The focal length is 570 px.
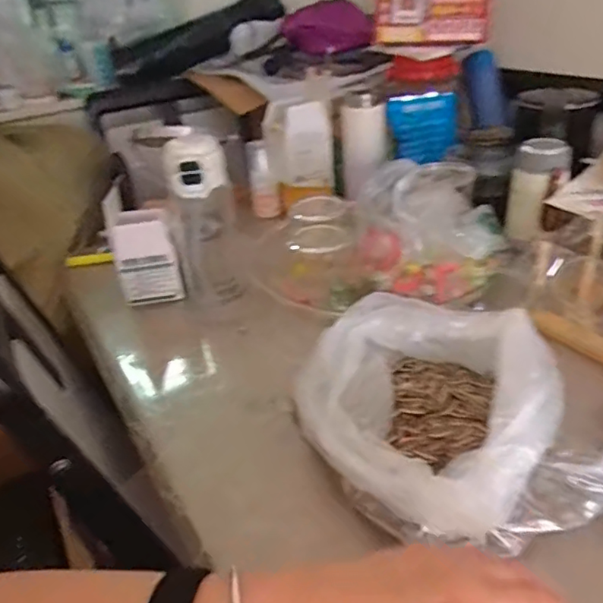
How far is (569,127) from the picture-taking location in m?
0.851

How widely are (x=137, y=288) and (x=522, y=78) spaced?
2.839 feet

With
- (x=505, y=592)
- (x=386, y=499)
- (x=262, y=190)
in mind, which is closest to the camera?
(x=505, y=592)

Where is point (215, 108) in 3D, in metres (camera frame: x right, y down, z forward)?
(-0.252, -0.566, 1.656)

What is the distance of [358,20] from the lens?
4.590 ft

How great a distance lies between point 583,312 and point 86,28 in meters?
1.444

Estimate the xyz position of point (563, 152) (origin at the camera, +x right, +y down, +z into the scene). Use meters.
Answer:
(0.342, -0.195, 0.739)

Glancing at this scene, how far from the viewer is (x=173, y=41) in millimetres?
1566

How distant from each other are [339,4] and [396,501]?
1.296 m

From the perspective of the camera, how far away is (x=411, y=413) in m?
0.490

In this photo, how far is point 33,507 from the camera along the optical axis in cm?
70.2

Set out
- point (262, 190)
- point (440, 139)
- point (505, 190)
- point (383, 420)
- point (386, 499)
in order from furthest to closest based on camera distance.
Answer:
point (440, 139) > point (262, 190) > point (505, 190) > point (383, 420) > point (386, 499)

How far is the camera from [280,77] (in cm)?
136.3

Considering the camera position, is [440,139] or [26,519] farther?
[440,139]

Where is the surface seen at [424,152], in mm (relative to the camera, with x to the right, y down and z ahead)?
(247, -298, 1130)

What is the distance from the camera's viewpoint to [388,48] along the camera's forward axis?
109.7 centimetres

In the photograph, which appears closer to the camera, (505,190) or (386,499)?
(386,499)

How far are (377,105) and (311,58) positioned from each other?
0.462 metres

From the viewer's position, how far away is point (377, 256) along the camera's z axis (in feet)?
2.512

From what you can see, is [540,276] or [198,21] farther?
[198,21]

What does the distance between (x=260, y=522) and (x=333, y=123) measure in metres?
0.744

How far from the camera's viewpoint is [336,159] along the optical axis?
3.385ft

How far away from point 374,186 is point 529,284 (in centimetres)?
20.8
